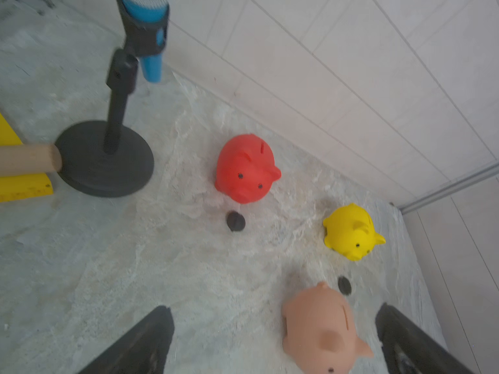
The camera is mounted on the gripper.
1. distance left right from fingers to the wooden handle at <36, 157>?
left by 25.0 cm
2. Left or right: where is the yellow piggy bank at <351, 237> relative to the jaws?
right
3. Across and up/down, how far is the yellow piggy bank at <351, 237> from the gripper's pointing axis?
right by 15.9 cm; down by 20.6 cm
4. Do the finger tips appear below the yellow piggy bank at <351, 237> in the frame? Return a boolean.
true
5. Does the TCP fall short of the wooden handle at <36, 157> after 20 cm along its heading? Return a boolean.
false
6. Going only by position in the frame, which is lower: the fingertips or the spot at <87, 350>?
the spot at <87, 350>
